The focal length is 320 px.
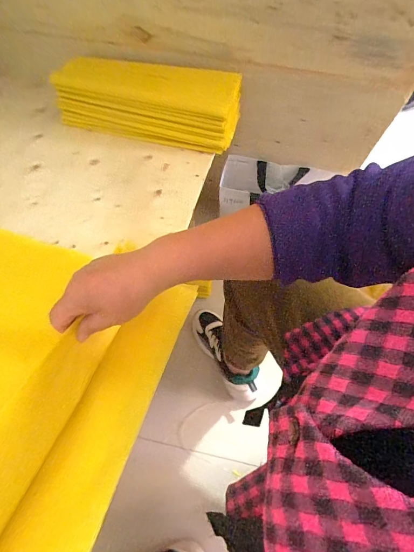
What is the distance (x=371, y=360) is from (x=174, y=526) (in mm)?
694

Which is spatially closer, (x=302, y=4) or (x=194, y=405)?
(x=302, y=4)

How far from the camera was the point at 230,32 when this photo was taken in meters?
0.631

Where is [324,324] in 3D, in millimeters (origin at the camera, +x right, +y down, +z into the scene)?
(154, 64, 418)

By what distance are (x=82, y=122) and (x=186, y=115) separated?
0.804 feet

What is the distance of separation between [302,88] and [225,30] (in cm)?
21.1

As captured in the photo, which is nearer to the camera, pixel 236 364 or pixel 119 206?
pixel 119 206

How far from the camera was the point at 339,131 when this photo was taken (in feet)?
2.672

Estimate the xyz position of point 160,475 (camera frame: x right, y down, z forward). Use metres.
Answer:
(-0.103, 0.445, 0.710)

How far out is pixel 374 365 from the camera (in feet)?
0.579

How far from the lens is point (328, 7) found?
1.827 ft

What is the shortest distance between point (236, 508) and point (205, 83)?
28.34 inches

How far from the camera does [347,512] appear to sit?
14.0 centimetres

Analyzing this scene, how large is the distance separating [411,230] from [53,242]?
19.80 inches

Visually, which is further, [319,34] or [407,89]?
[407,89]

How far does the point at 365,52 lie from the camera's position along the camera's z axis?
2.075ft

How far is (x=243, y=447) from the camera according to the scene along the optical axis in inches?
29.04

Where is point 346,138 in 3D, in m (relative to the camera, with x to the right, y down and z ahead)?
(0.363, -0.357, 0.828)

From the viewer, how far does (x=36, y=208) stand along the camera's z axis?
572 mm

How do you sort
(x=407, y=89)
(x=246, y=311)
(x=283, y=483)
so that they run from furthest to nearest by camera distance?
1. (x=407, y=89)
2. (x=246, y=311)
3. (x=283, y=483)

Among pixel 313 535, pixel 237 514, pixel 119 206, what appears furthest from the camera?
pixel 119 206

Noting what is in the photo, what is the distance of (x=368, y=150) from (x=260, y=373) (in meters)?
0.647

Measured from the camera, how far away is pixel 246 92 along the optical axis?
2.554ft
